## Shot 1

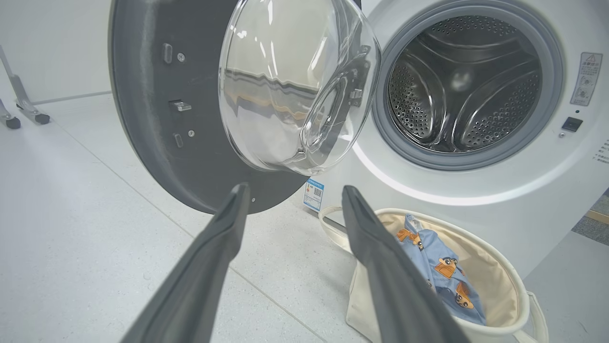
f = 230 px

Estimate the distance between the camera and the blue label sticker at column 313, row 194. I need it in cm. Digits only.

81.1

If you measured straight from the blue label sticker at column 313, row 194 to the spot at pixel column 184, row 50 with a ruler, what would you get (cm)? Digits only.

64.4

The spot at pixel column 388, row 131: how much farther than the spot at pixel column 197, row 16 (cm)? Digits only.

37.0

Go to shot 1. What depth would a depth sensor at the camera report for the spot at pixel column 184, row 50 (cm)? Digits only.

21.7

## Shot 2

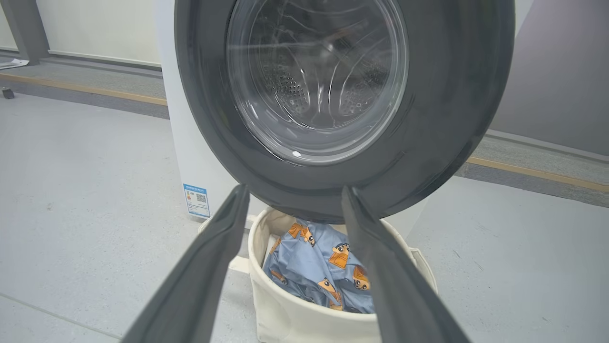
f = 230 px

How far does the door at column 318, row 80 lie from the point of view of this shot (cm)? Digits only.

45.7

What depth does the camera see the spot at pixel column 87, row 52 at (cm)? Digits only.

137.5

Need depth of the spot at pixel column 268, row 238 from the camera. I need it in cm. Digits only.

52.7

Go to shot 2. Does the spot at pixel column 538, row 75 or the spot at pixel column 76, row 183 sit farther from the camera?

spot at pixel column 538, row 75

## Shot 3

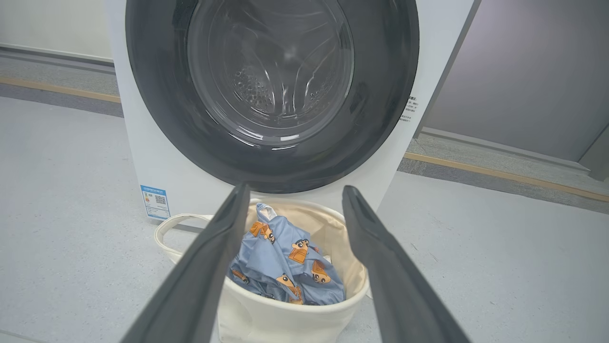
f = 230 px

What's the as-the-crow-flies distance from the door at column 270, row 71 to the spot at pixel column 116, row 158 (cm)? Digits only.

85.7

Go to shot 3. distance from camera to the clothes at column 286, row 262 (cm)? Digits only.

41.3

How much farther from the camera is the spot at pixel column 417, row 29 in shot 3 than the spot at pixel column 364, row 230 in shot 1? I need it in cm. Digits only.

26.9

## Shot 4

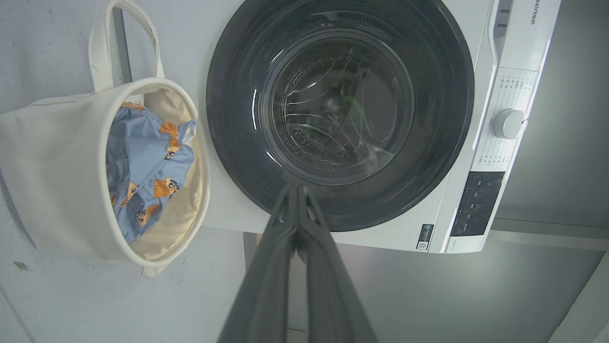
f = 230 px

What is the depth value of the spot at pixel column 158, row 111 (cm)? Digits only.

44.7

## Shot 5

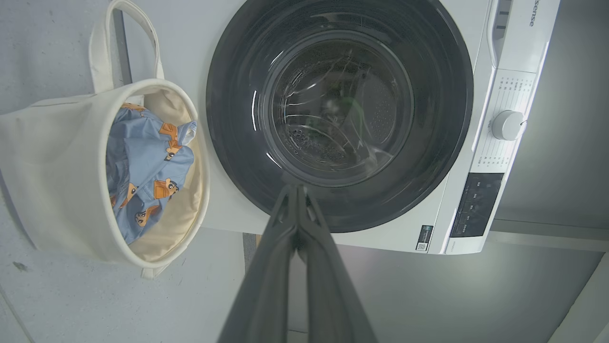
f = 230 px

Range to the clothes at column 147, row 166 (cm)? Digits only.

34.5

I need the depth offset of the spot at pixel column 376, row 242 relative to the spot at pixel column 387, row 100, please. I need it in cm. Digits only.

7.5

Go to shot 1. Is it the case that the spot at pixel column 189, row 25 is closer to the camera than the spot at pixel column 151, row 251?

Yes

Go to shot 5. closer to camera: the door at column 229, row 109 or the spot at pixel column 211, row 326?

door at column 229, row 109

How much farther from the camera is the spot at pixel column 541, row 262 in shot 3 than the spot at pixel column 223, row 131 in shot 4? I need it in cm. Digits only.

36.1

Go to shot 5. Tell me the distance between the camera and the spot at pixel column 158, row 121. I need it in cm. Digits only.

39.5

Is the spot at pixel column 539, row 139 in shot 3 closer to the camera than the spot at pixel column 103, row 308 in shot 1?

No

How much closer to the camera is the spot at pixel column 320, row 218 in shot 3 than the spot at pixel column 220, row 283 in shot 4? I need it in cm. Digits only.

59.5

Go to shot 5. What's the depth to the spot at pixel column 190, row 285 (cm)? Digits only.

89.8

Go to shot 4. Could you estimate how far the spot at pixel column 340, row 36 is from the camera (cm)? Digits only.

44.2

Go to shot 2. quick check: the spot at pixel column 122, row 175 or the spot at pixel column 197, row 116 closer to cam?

spot at pixel column 197, row 116

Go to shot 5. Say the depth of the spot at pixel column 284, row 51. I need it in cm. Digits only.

46.0

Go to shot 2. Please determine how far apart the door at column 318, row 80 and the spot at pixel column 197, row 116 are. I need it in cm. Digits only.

25.5

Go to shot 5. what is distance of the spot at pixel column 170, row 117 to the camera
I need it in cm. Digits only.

44.7

